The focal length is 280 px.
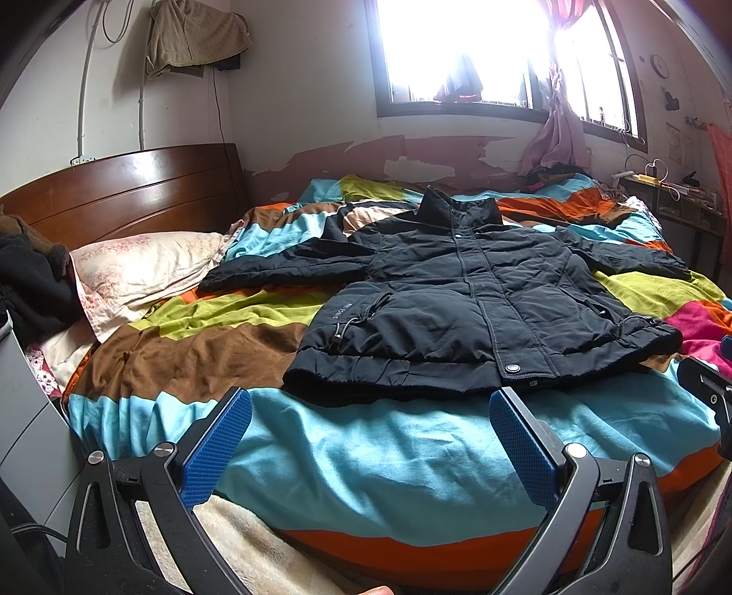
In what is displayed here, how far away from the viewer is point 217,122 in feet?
3.89

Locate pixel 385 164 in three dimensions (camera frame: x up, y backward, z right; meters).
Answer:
(0.776, -1.380, 0.098)

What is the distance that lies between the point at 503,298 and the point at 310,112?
58.38 inches

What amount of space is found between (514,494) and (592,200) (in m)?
1.37

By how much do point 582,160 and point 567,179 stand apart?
0.802ft

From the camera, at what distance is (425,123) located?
1228mm

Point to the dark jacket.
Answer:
[462, 293]

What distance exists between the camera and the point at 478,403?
0.777ft

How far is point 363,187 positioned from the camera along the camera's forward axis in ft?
4.08

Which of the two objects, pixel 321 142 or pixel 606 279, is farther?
pixel 321 142

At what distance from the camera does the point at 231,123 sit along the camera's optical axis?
1.32 m

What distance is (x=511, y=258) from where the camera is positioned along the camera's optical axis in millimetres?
550

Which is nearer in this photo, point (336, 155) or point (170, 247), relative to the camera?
point (170, 247)

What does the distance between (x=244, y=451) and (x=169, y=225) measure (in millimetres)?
1135

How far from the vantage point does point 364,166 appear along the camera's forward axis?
1.41 meters

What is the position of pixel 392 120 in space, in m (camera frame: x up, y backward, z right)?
(1.000, -1.247, 0.135)

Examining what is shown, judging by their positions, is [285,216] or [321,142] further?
[321,142]

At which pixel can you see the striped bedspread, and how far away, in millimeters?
(366, 457), 209 millimeters

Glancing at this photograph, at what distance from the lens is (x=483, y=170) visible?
4.226ft
